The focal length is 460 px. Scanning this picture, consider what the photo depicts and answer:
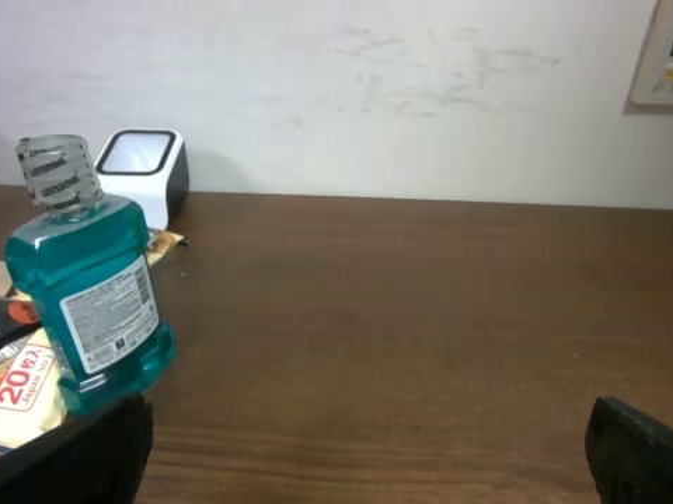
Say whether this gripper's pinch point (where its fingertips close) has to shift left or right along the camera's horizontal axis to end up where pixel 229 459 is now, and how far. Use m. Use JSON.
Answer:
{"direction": "left", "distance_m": 0.071}

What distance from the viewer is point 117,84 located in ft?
1.922

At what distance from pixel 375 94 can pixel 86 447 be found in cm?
55.2

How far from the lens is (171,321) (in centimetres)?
39.8

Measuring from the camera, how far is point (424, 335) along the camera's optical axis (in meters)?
0.380

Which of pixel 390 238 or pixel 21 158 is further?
pixel 390 238

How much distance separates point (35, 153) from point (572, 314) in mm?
417

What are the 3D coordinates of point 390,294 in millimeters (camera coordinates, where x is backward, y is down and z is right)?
(-432, 41, 52)

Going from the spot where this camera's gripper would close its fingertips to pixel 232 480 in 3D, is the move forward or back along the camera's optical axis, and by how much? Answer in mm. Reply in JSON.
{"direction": "forward", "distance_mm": 173}

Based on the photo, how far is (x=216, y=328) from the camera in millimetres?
390

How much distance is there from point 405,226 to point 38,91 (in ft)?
1.623

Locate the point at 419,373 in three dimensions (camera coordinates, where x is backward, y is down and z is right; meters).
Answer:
(-0.341, 0.092, 0.064)

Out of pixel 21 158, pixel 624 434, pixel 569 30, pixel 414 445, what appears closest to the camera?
pixel 624 434

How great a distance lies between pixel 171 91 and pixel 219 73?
2.65 inches

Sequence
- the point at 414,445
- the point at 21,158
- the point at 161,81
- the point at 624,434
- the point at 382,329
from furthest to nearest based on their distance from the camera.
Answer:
the point at 161,81 > the point at 382,329 > the point at 414,445 > the point at 21,158 > the point at 624,434

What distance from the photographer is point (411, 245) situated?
20.34 inches

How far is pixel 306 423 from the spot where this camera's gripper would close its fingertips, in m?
0.224

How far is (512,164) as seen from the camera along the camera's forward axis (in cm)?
60.5

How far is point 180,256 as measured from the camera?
493 mm

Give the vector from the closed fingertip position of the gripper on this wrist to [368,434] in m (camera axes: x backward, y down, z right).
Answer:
(-0.199, 0.084, 0.014)

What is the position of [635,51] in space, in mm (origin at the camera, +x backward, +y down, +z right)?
(-522, -244, 363)

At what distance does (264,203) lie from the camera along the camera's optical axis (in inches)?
24.25

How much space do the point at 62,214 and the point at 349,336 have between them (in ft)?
0.726

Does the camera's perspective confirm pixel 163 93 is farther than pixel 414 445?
Yes

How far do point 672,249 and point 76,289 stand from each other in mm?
598

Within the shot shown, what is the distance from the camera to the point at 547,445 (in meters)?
0.283

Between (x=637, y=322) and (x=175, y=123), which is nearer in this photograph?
(x=637, y=322)
